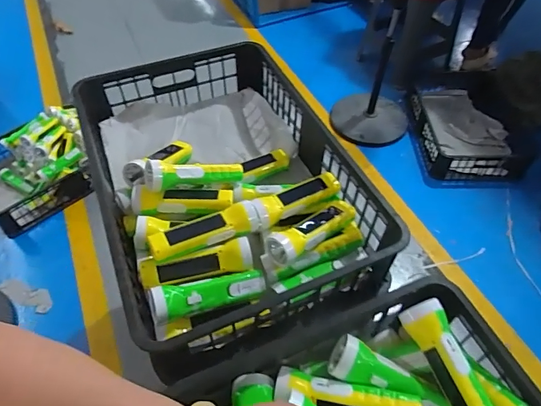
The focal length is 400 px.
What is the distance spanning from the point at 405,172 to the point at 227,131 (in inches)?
48.93

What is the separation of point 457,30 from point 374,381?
89.75 inches

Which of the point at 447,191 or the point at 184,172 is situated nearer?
the point at 184,172

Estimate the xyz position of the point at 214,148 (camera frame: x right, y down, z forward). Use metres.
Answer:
(-0.127, -0.123, 0.912)

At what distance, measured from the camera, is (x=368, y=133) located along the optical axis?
80.12 inches

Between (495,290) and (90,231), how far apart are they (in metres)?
1.664

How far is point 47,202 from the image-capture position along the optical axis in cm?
163.4

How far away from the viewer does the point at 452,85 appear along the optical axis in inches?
87.40

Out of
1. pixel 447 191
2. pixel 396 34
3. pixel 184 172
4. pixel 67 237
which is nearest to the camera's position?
pixel 184 172

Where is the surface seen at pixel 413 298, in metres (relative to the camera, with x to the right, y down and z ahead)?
(0.191, 0.128, 0.540)

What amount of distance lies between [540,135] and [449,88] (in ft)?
1.828

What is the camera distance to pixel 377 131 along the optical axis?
2.035 meters

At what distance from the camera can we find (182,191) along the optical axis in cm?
71.8

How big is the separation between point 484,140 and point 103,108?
1.765m

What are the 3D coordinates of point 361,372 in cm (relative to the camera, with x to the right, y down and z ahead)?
(11.2, 20.9, 49.9)

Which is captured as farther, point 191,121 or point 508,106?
point 508,106

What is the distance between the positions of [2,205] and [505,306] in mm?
2108

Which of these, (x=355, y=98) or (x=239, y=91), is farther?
(x=355, y=98)

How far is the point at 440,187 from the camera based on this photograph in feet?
6.100

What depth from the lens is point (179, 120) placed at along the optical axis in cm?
94.2

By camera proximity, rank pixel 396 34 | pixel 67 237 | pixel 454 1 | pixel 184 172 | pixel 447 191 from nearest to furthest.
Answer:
1. pixel 184 172
2. pixel 67 237
3. pixel 447 191
4. pixel 454 1
5. pixel 396 34

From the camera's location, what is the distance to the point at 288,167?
2.870 feet

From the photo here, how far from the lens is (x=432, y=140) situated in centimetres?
192.7
